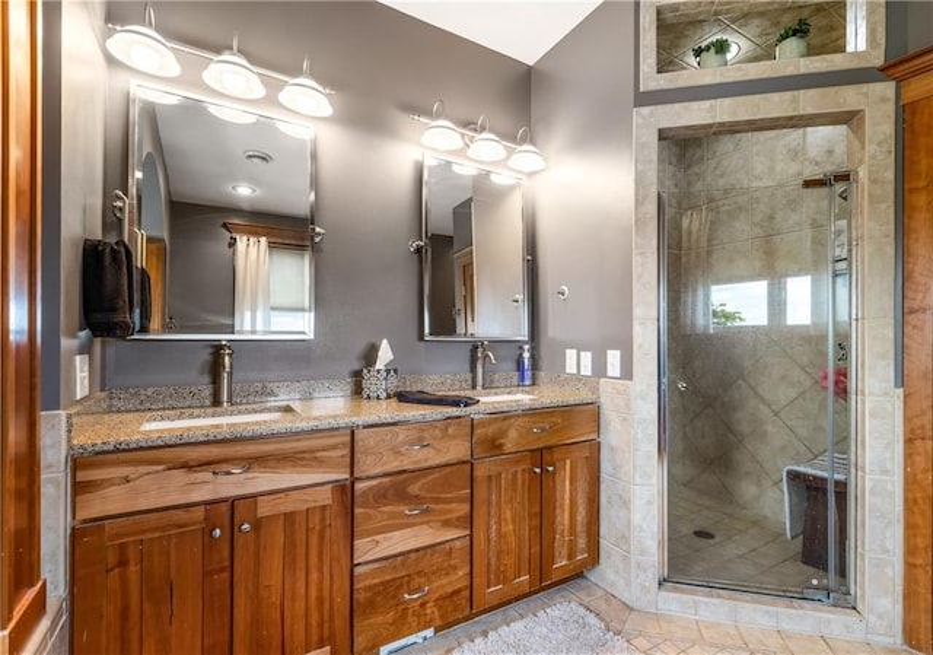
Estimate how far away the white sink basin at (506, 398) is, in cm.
205.8
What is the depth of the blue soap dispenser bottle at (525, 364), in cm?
244.5
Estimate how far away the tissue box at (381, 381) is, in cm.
192.5
